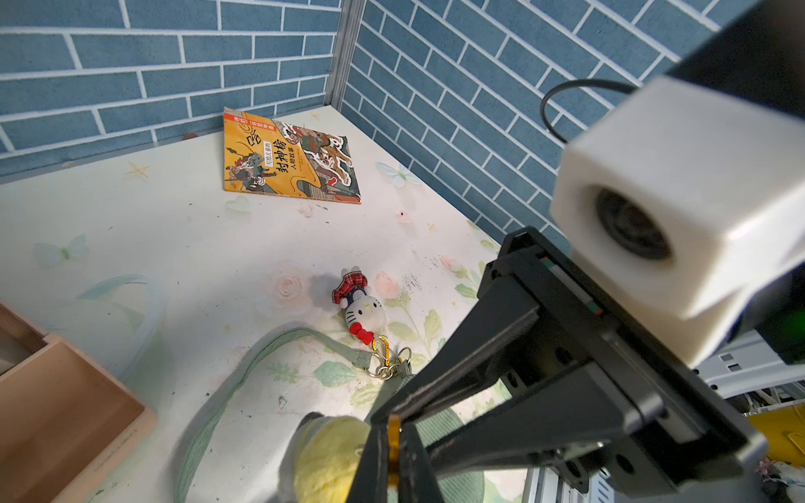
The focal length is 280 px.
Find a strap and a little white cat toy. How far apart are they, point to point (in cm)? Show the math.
Strap: pixel (359, 357), depth ~ 37.3 cm
Little white cat toy: pixel (364, 313), depth ~ 38.2 cm
Difference across the image ~ 5.3 cm
Depth difference = 38.2 - 37.3 = 0.9 cm
Distance = sqrt(difference across the image**2 + depth difference**2) = sqrt(5.3**2 + 0.9**2) = 5.4 cm
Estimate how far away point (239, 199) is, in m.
0.437
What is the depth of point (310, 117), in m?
0.646
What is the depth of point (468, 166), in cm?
64.8
